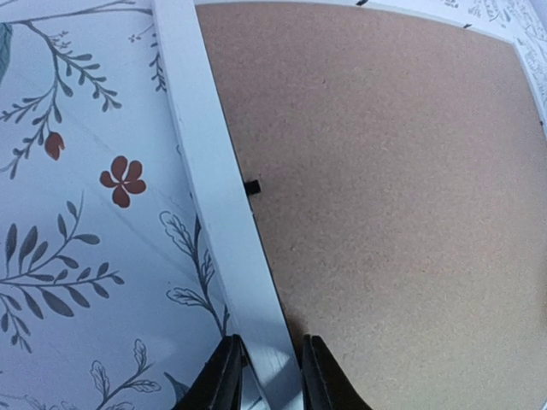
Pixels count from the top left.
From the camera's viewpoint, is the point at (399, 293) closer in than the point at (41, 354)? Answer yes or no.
No.
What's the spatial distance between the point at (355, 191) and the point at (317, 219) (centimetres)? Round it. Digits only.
2
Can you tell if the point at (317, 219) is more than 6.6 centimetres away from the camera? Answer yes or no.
Yes.
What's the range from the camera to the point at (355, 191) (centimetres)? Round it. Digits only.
11
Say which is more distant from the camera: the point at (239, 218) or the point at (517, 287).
point at (517, 287)
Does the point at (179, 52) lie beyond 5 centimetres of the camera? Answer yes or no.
Yes.
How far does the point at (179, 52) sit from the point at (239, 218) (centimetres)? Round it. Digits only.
6
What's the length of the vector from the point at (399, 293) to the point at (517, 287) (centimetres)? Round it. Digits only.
13
